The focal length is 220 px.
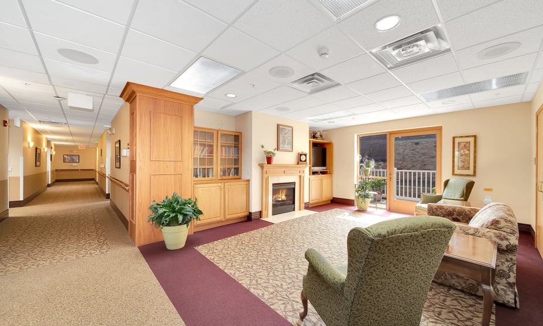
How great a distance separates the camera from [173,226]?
352cm

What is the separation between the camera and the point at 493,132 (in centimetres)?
453

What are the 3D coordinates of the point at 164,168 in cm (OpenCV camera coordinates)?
(-184, 9, 393)

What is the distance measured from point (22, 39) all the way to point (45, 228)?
159 inches

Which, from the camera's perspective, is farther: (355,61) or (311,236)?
(311,236)

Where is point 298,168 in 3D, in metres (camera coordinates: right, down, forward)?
(0.78, 0.16, 6.20)

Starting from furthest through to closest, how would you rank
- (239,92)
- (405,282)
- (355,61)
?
(239,92) > (355,61) > (405,282)

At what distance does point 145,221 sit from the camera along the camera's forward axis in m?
3.76

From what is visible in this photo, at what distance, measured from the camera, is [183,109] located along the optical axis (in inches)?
163

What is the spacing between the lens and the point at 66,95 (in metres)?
4.21

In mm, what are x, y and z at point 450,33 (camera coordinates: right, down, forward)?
(1723, -1245, 2071)

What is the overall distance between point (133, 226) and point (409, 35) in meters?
4.67

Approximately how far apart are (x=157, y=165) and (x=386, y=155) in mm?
5903

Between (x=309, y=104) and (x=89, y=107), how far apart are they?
4.11m

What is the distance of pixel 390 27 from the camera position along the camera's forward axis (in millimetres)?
2016

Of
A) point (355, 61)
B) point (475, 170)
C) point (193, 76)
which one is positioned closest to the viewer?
point (355, 61)

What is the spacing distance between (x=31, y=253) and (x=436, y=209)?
6.20 meters

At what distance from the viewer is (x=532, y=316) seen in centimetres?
192

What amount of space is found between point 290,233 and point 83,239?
145 inches

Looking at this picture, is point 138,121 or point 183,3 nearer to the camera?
point 183,3

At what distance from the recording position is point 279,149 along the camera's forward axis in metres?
5.92

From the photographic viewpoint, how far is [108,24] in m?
2.07

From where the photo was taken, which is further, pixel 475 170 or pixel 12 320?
pixel 475 170
